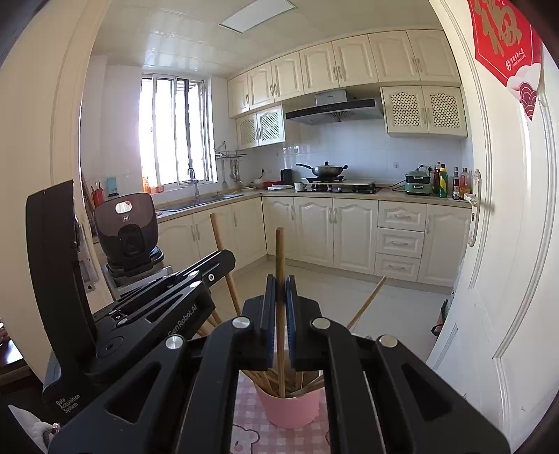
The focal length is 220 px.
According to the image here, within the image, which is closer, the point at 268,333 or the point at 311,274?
the point at 268,333

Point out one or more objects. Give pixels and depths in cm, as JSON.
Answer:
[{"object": "cup", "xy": [290, 409], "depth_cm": 17.7}]

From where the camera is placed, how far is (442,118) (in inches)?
47.76

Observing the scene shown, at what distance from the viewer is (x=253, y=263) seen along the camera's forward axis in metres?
2.252

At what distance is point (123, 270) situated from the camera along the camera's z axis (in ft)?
2.324

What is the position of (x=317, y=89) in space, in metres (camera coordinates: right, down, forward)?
(0.357, -1.285, 1.697)

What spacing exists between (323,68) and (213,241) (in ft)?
6.172

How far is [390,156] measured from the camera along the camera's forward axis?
72.05 inches

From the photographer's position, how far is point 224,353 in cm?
6.1

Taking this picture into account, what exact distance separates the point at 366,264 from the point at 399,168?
38.90 inches

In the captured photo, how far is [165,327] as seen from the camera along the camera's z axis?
0.078 m

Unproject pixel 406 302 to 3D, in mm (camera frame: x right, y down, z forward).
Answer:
(970, 577, 1371)

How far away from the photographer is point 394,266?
159.5 centimetres

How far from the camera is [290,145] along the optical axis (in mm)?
2463

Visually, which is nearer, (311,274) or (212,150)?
(311,274)

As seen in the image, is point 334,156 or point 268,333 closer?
point 268,333

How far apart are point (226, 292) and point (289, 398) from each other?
5.737ft

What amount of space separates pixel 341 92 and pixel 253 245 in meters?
1.733
